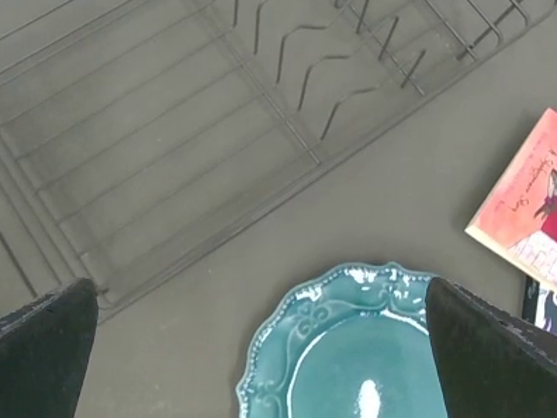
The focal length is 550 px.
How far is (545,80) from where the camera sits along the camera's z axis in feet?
1.613

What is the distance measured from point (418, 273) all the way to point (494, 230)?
0.066m

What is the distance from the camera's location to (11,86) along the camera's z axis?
17.80 inches

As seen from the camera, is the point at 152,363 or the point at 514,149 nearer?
the point at 152,363

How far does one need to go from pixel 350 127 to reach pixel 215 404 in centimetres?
24.6

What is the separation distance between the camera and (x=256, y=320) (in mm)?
420

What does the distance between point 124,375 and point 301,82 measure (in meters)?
0.275

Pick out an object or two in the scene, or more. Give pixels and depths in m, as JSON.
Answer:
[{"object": "dish rack", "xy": [232, 69], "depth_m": 0.470}, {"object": "teal scalloped plate", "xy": [366, 414], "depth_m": 0.403}]

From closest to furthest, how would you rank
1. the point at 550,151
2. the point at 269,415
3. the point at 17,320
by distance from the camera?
the point at 17,320 < the point at 269,415 < the point at 550,151

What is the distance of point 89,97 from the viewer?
454 mm

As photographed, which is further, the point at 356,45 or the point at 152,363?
the point at 356,45

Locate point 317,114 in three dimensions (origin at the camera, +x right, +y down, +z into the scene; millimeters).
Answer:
(32, -79, 466)

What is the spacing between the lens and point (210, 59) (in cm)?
47.1

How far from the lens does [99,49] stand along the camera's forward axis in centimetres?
46.6

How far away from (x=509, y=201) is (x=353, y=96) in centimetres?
15.3

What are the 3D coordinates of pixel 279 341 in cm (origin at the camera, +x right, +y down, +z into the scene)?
(0.0, 9.7, 40.2)

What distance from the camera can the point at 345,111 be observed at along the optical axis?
0.469 meters

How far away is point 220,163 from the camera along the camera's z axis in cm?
44.9
